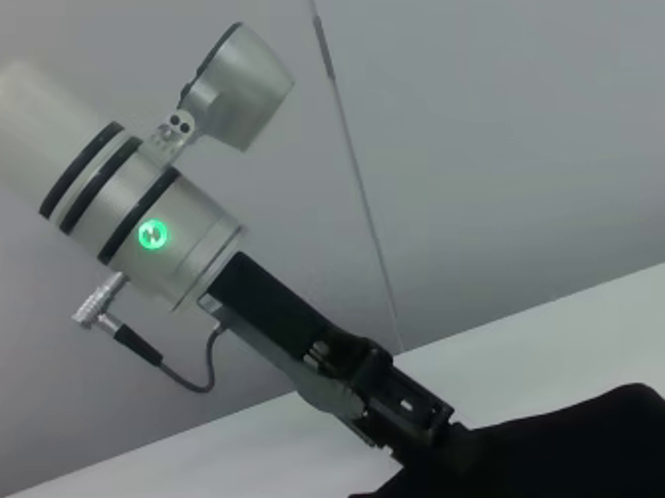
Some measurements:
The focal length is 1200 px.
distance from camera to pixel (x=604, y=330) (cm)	74.5
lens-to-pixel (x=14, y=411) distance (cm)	86.3
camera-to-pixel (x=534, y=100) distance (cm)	87.3
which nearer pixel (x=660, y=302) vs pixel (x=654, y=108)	pixel (x=660, y=302)
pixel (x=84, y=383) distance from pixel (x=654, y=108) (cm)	46.1
